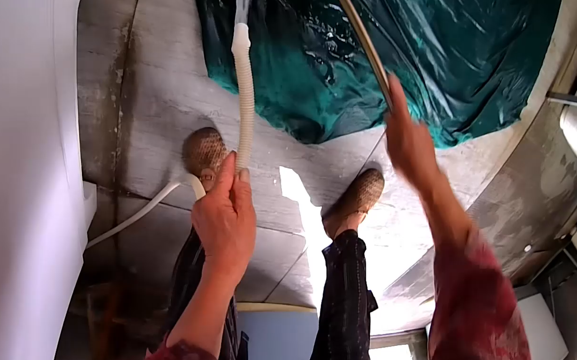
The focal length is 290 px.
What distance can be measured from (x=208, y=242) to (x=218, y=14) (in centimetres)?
37.7

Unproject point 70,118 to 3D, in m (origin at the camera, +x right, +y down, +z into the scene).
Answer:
(-0.374, -0.097, 0.389)

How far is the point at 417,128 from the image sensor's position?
0.38m

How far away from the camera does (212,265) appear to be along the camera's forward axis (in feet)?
0.96

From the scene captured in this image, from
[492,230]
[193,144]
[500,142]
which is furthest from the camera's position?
[492,230]

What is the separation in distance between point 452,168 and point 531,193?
57.2 centimetres

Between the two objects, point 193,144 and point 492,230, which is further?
point 492,230

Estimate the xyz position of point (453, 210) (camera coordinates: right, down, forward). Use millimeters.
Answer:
(194, 40, 301)

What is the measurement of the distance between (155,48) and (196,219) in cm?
37.3

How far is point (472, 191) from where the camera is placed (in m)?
0.83

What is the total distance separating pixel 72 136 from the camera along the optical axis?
0.41 metres

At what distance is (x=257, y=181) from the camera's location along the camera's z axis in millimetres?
705

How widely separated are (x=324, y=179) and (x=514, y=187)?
78.0cm

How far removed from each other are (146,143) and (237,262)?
1.457ft

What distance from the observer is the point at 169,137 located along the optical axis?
597 millimetres

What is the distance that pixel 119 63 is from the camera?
0.48 m

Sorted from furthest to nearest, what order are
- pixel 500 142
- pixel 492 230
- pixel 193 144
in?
pixel 492 230
pixel 500 142
pixel 193 144

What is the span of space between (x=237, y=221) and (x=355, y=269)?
0.44 metres

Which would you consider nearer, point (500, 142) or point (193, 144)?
point (193, 144)

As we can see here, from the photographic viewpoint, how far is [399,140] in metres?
0.38

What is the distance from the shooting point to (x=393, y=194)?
0.78m

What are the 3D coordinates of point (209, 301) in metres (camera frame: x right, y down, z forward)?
(-0.081, 0.131, 0.284)

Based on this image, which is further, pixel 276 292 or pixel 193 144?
pixel 276 292
